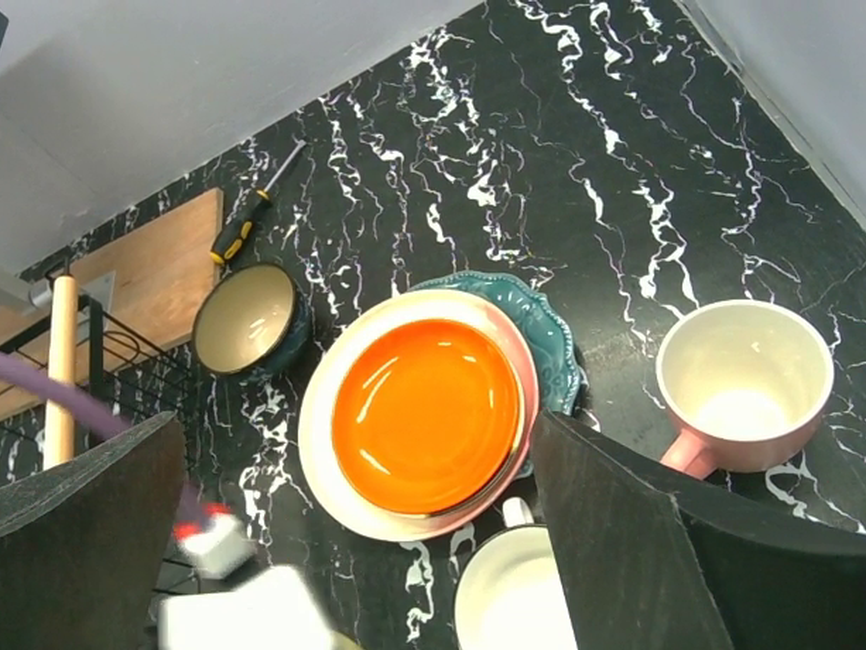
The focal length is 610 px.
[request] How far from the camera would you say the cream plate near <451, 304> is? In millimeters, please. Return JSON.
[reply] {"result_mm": 508}
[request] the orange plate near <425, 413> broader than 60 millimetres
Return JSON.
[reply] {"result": true}
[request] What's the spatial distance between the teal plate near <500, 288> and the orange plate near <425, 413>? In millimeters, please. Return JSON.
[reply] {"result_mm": 130}
